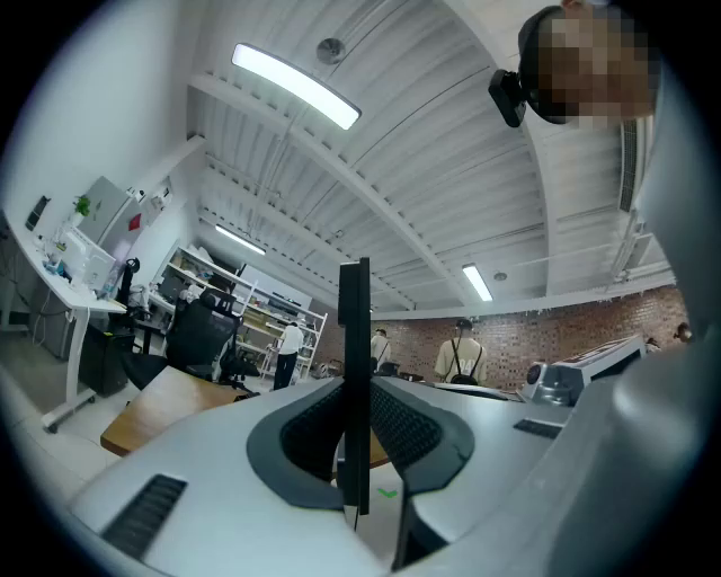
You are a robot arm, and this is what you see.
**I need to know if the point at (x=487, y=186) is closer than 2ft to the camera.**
no

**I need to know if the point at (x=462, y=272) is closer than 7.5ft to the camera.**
no

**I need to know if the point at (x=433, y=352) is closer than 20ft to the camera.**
yes

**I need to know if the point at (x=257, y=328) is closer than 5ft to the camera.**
no

